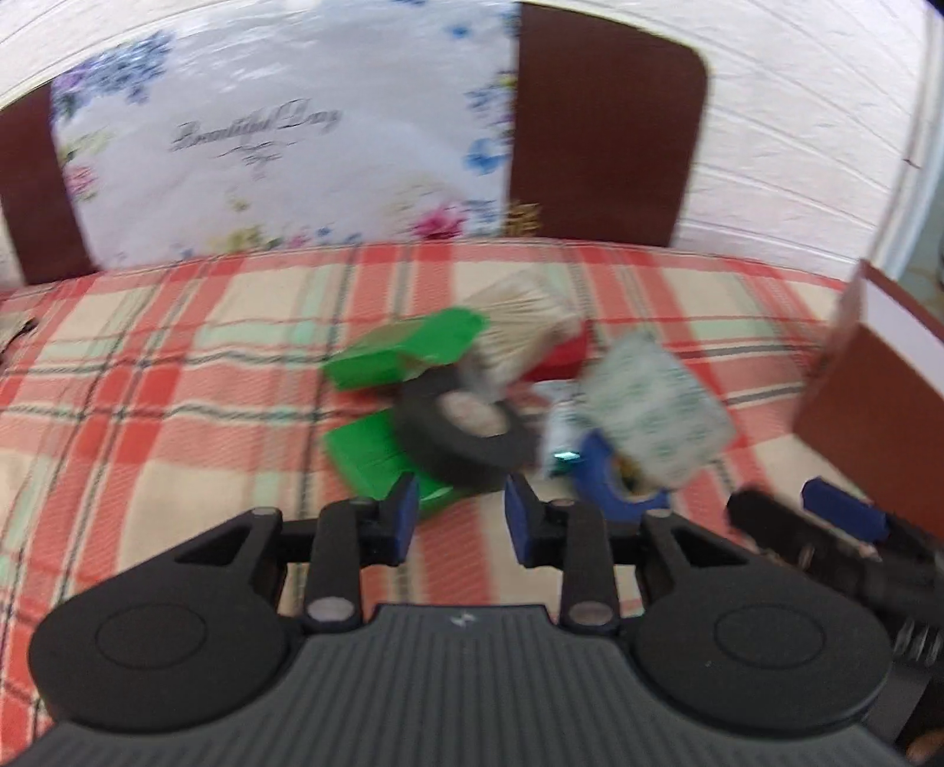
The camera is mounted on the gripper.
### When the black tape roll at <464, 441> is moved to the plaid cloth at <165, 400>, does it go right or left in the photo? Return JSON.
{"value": "left"}

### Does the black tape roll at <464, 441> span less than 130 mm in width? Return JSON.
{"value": true}

